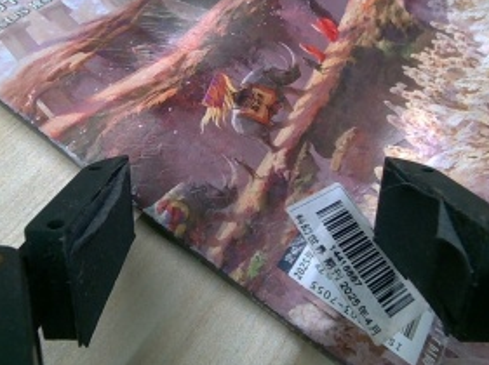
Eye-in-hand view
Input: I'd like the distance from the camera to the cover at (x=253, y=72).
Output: 12.7 cm
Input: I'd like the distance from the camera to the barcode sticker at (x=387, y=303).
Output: 9.6 cm
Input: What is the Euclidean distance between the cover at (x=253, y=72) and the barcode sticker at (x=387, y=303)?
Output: 8.0 cm
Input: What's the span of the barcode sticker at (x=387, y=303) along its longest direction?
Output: 4.0 cm
